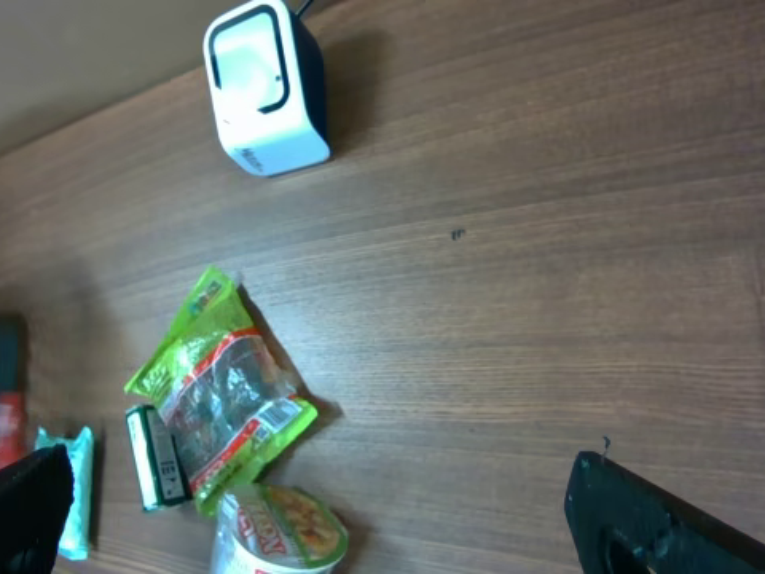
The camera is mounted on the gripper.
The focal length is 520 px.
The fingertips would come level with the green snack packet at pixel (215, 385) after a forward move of 29.1 cm.
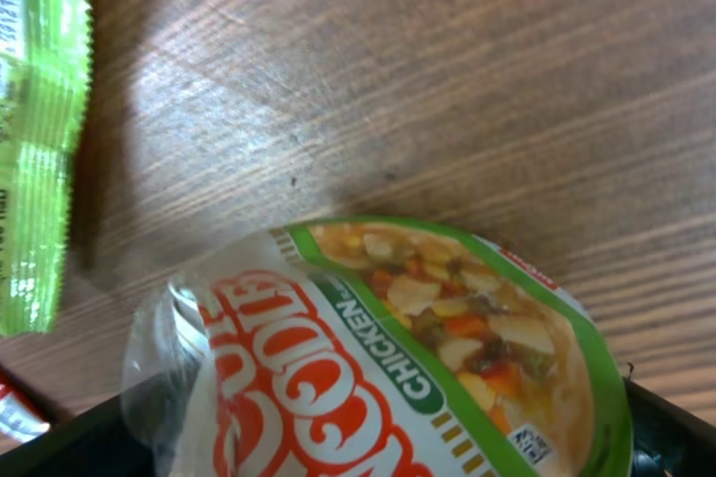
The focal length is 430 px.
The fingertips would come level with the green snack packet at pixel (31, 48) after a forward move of 4.8 cm.
